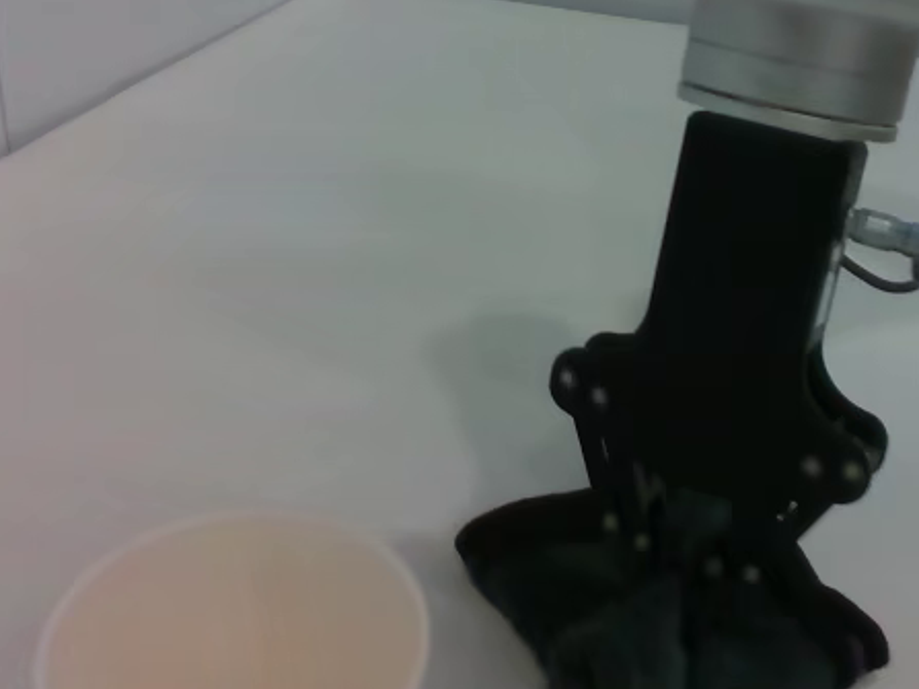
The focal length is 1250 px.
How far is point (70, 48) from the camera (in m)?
0.647
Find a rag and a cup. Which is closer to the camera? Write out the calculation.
Rag: at (691, 659), depth ≈ 32.2 cm
Cup: at (231, 659), depth ≈ 27.0 cm
Depths: 27.0 < 32.2
Closer: cup
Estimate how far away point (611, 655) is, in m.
0.316
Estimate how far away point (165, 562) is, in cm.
26.2
